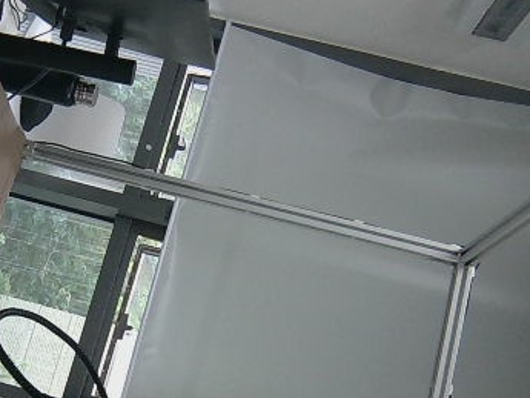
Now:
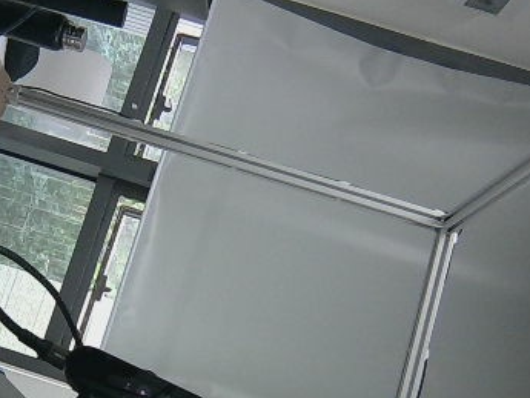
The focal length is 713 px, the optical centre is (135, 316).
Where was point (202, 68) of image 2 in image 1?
[213, 107]
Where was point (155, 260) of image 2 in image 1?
[176, 298]
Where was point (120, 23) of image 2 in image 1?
[129, 81]
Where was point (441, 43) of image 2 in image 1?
[451, 71]
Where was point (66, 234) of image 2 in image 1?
[88, 269]
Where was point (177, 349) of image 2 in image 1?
[201, 386]
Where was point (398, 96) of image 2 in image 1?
[411, 125]
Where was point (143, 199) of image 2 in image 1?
[161, 237]
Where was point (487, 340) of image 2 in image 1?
[515, 365]
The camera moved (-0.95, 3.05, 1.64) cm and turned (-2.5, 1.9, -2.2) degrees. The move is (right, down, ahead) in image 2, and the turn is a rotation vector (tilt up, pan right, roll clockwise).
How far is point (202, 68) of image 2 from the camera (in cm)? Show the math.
Match in image 1: (213, 107)
Lens distortion: small
Without the rotation = (213, 107) rotated by (2.5, -1.9, 2.2) degrees = (199, 76)
Shift in y = 76 - 68 = 8 px, too small to triangulate
Depth ≈ 293.2 cm
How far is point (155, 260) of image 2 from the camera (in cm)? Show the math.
Match in image 1: (176, 298)
Lens distortion: small
Without the rotation = (176, 298) rotated by (2.5, -1.9, 2.2) degrees = (154, 268)
Shift in y = 268 - 260 = 8 px, too small to triangulate
Depth ≈ 275.6 cm
